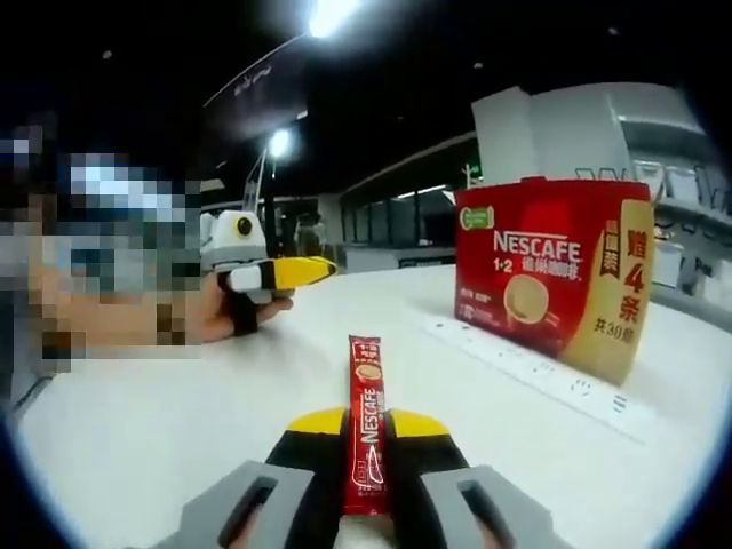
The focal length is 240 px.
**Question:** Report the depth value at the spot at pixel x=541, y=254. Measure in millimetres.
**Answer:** I'd estimate 181 millimetres.

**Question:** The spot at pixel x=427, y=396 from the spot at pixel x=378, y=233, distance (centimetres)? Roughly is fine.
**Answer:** Somewhere around 503 centimetres.

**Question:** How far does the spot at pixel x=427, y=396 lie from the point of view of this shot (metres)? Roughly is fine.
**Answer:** About 0.16 metres from the camera.

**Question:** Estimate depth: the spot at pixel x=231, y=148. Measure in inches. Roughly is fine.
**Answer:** Maybe 23 inches.

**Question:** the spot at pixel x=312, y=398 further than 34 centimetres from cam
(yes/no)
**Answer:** no

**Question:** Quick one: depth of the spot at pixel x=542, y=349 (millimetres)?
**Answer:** It's 189 millimetres away.

